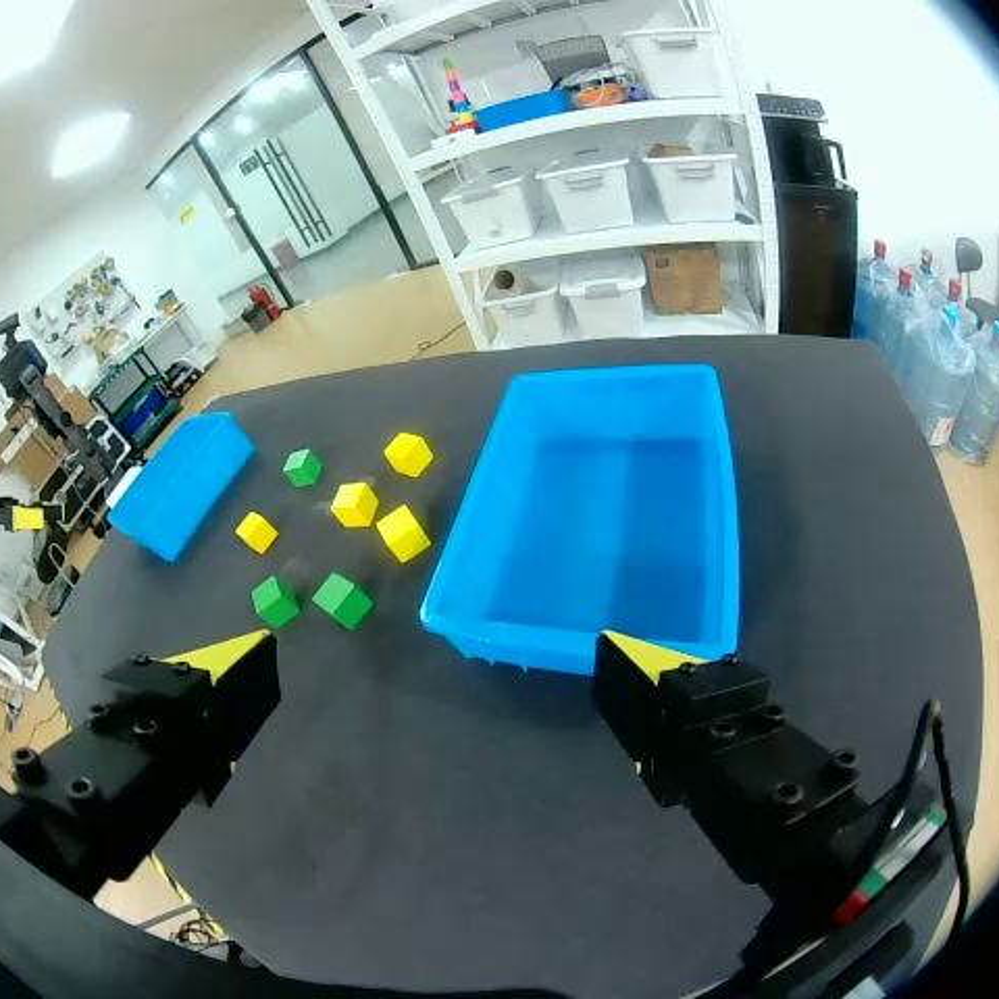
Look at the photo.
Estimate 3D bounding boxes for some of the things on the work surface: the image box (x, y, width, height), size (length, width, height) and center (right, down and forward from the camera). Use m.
green cube: [312, 572, 61, 59]; [0.033, 0.032, 0.028]; [-0.124, 0.085, 0.336] m
yellow cube: [377, 506, 54, 58]; [0.030, 0.029, 0.028]; [-0.078, 0.032, 0.364] m

